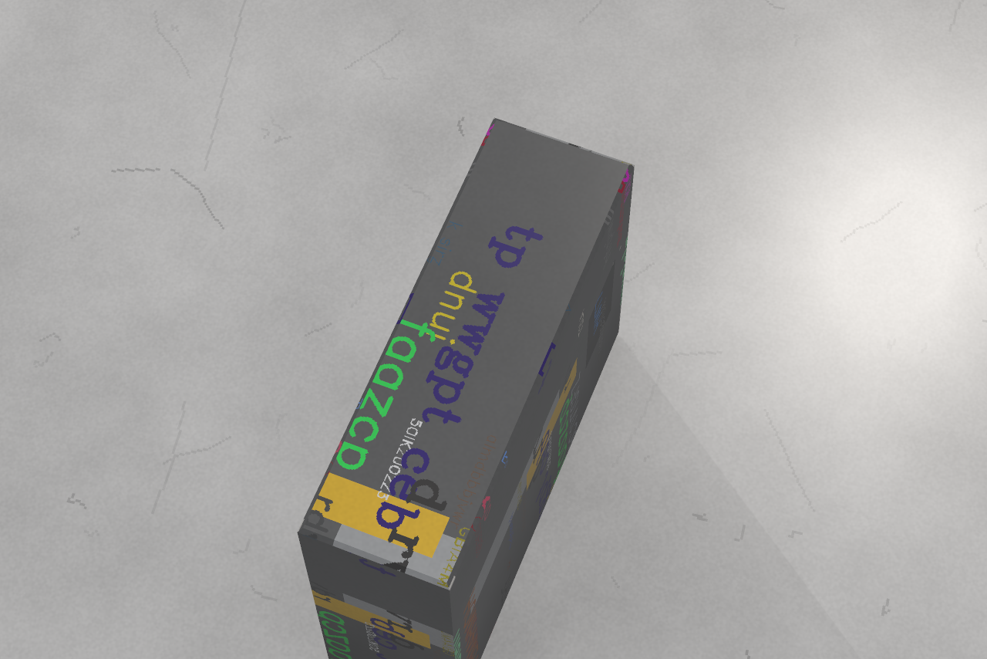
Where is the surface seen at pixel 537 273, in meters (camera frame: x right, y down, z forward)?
(0.008, -0.010, 0.382)

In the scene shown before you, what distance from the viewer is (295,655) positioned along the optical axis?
0.42m

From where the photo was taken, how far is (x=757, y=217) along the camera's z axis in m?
0.47

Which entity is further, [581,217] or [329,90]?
[329,90]

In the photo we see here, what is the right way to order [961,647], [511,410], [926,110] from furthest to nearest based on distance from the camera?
[926,110], [961,647], [511,410]

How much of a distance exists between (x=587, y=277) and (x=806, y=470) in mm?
81

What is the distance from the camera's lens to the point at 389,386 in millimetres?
372

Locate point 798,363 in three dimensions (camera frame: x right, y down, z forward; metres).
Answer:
(0.064, 0.007, 0.450)

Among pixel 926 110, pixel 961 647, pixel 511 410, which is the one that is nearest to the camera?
pixel 511 410

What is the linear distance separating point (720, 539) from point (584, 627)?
3.3 cm

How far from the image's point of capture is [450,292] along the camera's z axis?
380mm

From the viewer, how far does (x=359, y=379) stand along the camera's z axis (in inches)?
17.69

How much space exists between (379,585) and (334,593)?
0.057 ft

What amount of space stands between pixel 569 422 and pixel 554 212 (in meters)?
0.06

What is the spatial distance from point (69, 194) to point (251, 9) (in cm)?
6.2

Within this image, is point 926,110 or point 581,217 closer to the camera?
point 581,217

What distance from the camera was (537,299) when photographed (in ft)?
1.25

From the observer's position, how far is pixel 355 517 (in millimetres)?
361

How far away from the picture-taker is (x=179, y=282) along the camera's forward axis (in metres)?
0.46

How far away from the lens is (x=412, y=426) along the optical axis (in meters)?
0.37

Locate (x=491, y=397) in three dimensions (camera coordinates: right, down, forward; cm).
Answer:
(0.0, 1.2, 37.1)

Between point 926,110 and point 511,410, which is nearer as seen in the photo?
point 511,410

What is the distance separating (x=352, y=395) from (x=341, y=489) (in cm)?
8.5
